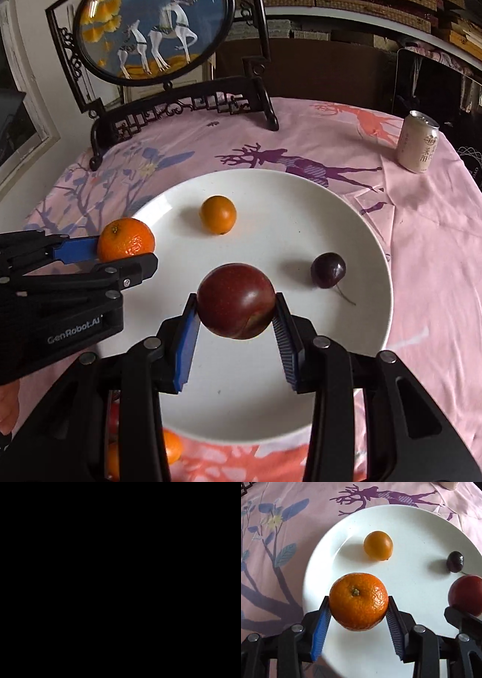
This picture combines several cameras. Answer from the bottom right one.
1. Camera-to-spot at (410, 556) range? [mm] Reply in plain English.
From the lens, the spot at (410, 556) is about 207 mm away.
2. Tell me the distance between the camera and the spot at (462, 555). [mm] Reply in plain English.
The camera is separated from the spot at (462, 555) by 182 mm.
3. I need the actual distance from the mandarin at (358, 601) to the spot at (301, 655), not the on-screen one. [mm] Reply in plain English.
The mandarin at (358, 601) and the spot at (301, 655) sit about 51 mm from each other.
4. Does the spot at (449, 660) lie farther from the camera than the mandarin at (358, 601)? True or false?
False.
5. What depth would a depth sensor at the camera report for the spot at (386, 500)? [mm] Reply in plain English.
The spot at (386, 500) appears at a camera distance of 256 mm.
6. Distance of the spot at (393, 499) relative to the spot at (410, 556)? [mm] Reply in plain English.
The vector from the spot at (410, 556) to the spot at (393, 499) has a length of 129 mm.
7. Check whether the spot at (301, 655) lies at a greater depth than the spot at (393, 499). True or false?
False.
